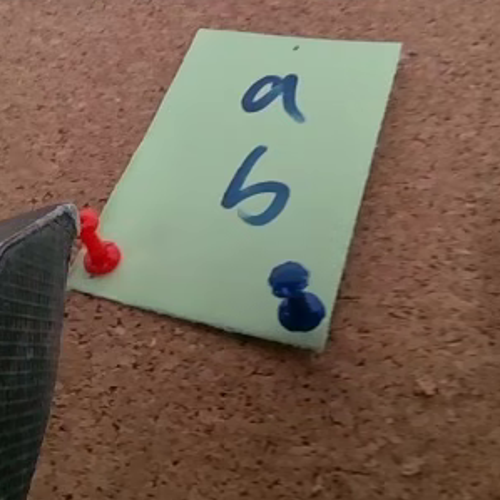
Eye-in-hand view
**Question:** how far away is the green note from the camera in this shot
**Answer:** 14.0 cm

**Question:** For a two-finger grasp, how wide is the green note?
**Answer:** 5.1 cm

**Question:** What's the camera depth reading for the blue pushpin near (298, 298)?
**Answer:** 11.8 cm

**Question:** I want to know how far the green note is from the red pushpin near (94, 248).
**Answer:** 3.5 cm

